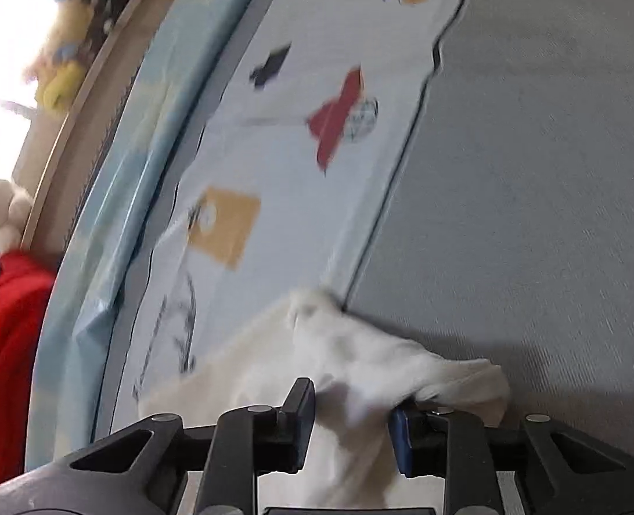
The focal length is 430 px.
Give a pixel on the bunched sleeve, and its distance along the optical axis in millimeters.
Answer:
[388, 364], 144 millimeters

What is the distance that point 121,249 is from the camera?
1.847 feet

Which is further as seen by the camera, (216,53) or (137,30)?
(137,30)

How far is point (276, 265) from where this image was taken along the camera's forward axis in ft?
0.960

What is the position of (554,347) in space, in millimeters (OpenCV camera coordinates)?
(87, 32, 141)

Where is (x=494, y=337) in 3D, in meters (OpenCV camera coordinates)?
(0.070, 0.031, 0.161)

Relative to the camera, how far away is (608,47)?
0.151 m

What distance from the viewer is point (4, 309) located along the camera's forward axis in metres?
0.660

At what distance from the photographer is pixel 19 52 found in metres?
1.515

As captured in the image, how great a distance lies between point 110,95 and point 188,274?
94.1 centimetres

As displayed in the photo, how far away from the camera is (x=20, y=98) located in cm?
160.1

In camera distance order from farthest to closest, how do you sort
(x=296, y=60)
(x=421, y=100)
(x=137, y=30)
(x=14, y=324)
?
(x=137, y=30)
(x=14, y=324)
(x=296, y=60)
(x=421, y=100)

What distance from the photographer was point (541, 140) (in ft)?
0.556

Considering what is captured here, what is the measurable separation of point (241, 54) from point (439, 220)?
41.1cm

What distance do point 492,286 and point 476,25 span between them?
159 mm

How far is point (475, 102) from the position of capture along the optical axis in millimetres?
204

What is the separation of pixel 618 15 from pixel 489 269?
0.145 meters

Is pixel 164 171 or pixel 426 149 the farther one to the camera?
pixel 164 171
